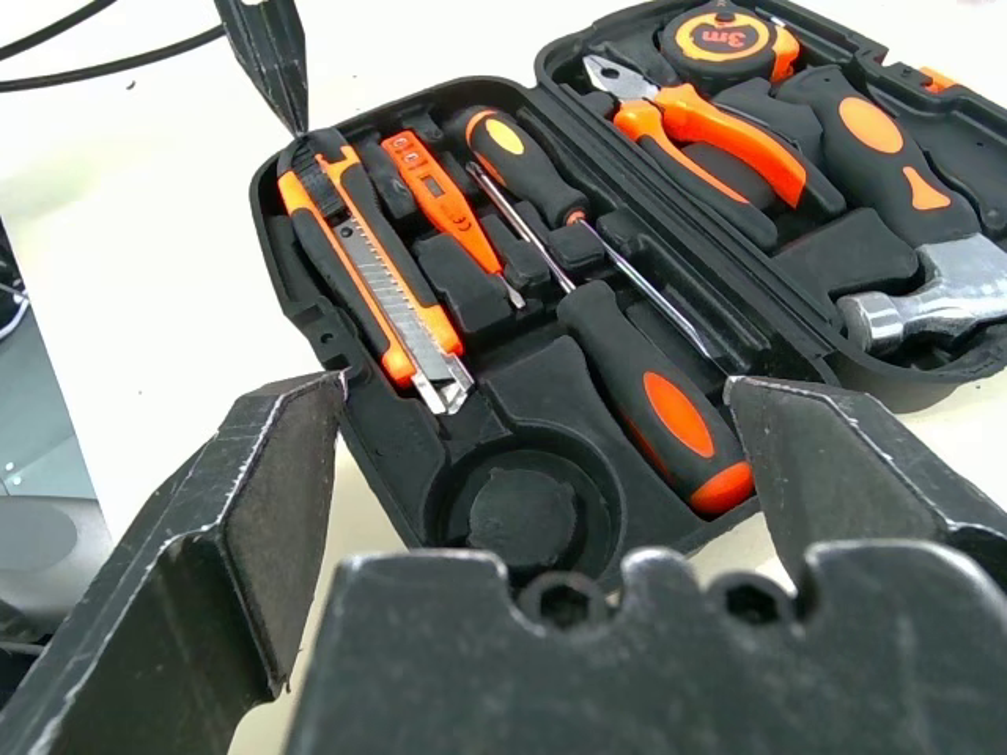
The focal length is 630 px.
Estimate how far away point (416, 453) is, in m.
0.192
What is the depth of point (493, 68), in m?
0.342
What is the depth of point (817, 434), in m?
0.075
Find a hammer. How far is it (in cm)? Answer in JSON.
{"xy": [875, 161], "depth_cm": 23.0}
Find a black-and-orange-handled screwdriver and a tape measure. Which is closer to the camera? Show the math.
Black-and-orange-handled screwdriver: pixel (438, 195), depth ≈ 25.7 cm
Tape measure: pixel (718, 46), depth ≈ 28.9 cm
Depths: 25.7 < 28.9
Closer to the camera: black-and-orange-handled screwdriver
